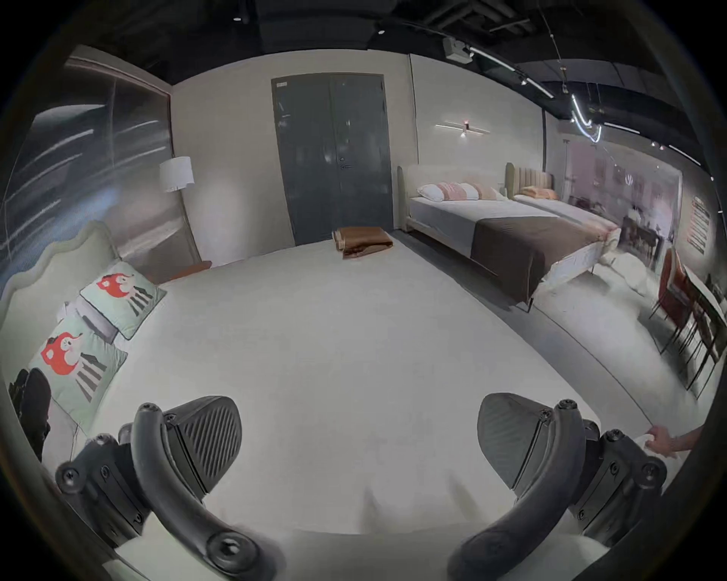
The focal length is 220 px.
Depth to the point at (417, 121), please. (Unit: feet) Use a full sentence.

In camera coordinates, the point at (417, 121) has a depth of 7.7 ft.

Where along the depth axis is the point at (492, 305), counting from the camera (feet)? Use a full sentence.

By my estimate, the point at (492, 305) is 4.8 ft from the camera.

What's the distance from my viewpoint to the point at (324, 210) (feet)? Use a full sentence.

Looking through the camera, the point at (324, 210) is about 8.9 ft away.

